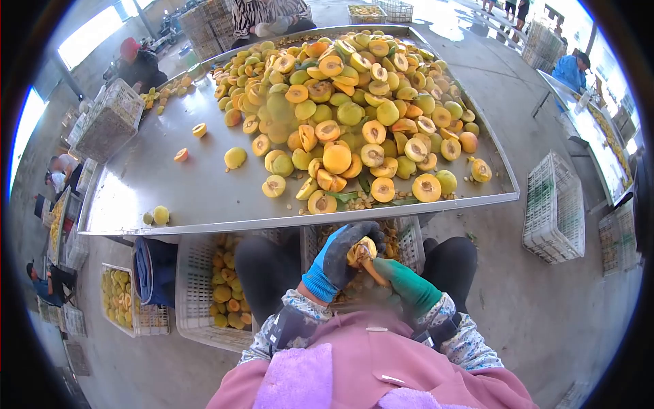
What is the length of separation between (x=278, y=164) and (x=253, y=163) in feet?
0.402

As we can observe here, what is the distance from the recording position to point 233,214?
1.721 feet

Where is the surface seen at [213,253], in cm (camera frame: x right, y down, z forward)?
(-53.2, 21.6, 82.0)

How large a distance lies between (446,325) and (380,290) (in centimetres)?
14.4

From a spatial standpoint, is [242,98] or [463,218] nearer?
[242,98]

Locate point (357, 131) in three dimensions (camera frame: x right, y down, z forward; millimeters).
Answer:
(67, -189, 515)

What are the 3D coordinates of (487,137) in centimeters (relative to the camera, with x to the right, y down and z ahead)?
(49.4, -21.5, 50.3)

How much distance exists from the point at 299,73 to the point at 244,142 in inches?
11.29

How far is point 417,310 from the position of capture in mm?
314

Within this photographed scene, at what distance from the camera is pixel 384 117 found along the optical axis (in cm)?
48.4

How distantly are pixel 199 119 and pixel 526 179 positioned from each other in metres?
1.793

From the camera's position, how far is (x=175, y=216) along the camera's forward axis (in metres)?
0.542

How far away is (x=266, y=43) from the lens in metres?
0.717

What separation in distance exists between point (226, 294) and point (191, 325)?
0.218 metres

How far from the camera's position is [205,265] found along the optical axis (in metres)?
0.750

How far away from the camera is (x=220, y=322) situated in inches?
28.20

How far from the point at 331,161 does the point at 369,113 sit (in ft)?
0.579

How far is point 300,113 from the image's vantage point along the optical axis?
501 millimetres

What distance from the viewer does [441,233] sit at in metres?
0.827
